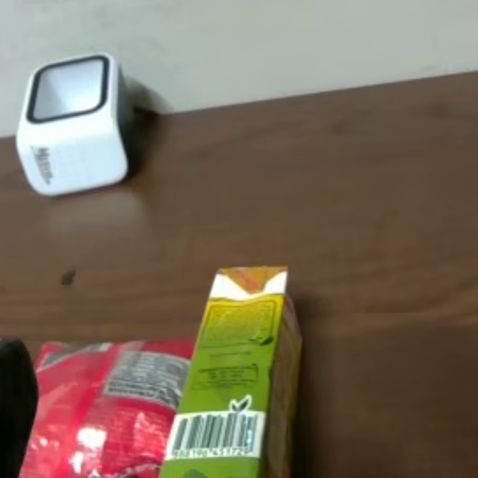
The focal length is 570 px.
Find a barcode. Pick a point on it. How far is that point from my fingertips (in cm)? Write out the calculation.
Where the fingertips would meet: pixel (308, 386), depth ≈ 9.5 cm
Barcode: pixel (211, 434), depth ≈ 21.5 cm
Forward = object depth − fingertip depth = 21.5 − 9.5 = 12.0 cm
Right of the fingertips ≈ -3.7 cm
Down from the fingertips ≈ 6.3 cm
Distance = √(forward² + right² + down²) = √(12.0² + (-3.7)² + 6.3²) = 14.0 cm
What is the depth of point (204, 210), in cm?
45.4
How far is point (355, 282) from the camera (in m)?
0.358
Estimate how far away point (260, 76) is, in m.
0.610
